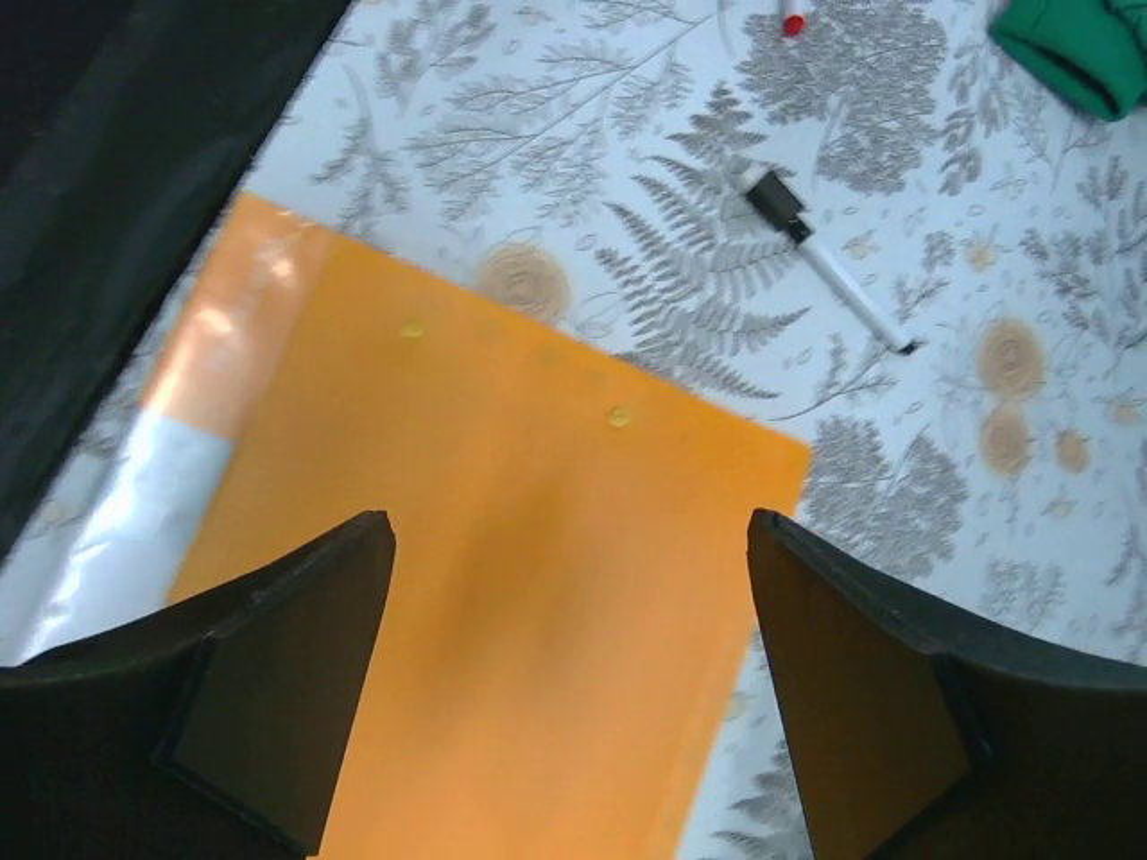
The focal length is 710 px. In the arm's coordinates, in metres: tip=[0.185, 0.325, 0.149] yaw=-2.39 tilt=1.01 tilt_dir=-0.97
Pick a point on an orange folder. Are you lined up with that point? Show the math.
Orange folder: pixel (567, 497)
Spot straight below the gripper: (495, 526)
Gap right in the image ≈ 0.028 m
Gap up in the image ≈ 0.011 m
Image right, in the arm's axes = (cos(yaw), sin(yaw)) = (cos(-2.39), sin(-2.39)) = (-0.731, -0.683)
Image up, in the arm's axes = (-sin(yaw), cos(yaw)) = (0.683, -0.731)
Move = gap right * image right + gap up * image up = 0.028 * (-0.731, -0.683) + 0.011 * (0.683, -0.731) = (-0.013, -0.027) m
New position = tip + move = (0.185, 0.325) + (-0.013, -0.027) = (0.172, 0.298) m
Distance to move = sqrt((-0.013)^2 + (-0.027)^2) = 0.030 m
Lined up (within 0.02 m)? 0.030 >= 0.02, so no
